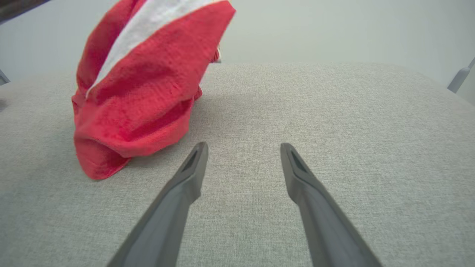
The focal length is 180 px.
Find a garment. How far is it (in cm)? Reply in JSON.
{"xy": [148, 85], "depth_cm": 15.8}
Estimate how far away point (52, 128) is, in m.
0.249
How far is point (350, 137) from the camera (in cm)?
20.8
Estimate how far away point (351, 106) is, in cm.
25.0
